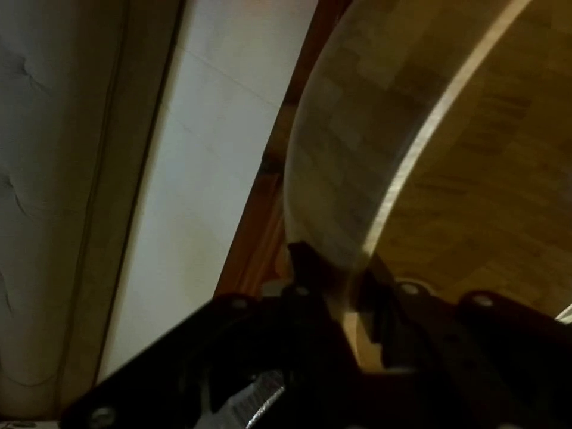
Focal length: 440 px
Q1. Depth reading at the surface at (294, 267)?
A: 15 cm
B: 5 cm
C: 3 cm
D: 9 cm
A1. A: 15 cm

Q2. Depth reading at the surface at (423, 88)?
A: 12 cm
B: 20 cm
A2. A: 12 cm

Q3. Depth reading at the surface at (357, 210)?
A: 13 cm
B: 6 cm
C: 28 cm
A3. A: 13 cm

